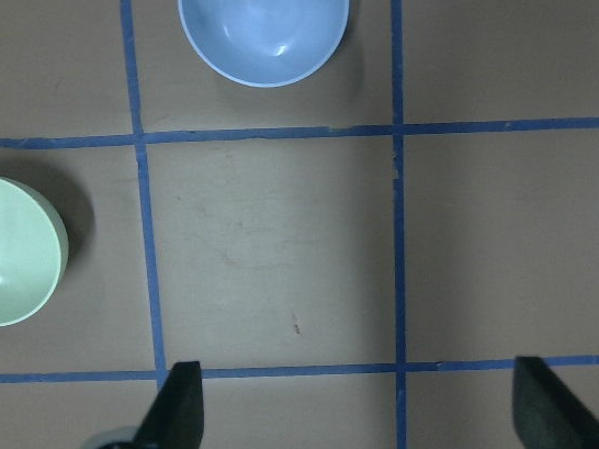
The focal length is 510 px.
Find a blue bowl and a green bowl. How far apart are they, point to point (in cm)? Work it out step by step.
Blue bowl: pixel (264, 2), depth ≈ 44.5 cm
Green bowl: pixel (4, 248), depth ≈ 48.8 cm
Gap across the image ≈ 33.6 cm
Depth gap = 48.8 - 44.5 = 4.3 cm
Straight-line distance = sqrt(gap across the image^2 + depth gap^2) = sqrt(33.6^2 + 4.3^2) = 33.9 cm
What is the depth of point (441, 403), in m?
0.522
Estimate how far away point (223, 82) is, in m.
0.469
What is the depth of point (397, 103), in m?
0.472
